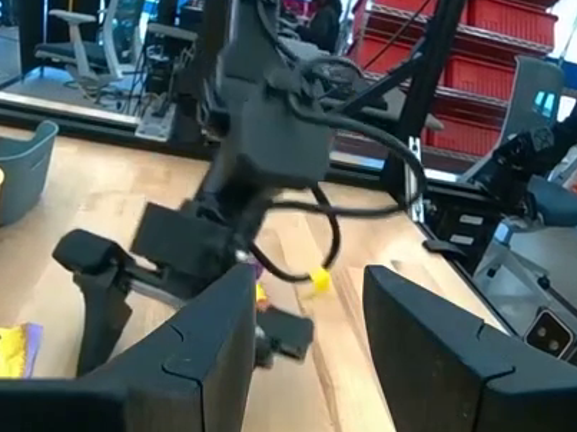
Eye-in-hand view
(1) For pixel (162,312) and pixel (159,365), which is farther from the camera? Answer in a sentence.
Solution: Pixel (162,312) is further.
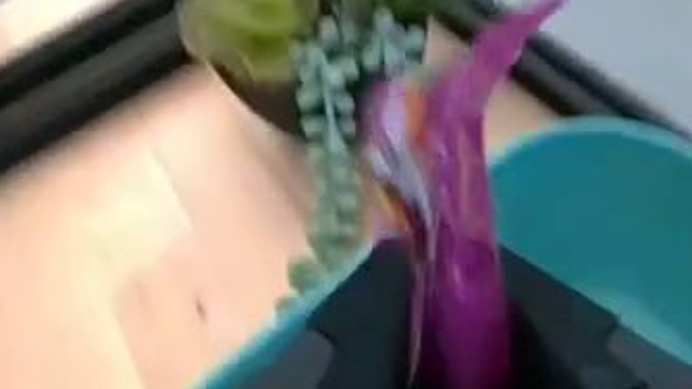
(2) For pixel (173,40) and pixel (651,182), which is farther from the camera? Answer in a sentence.
Solution: Pixel (173,40) is further.
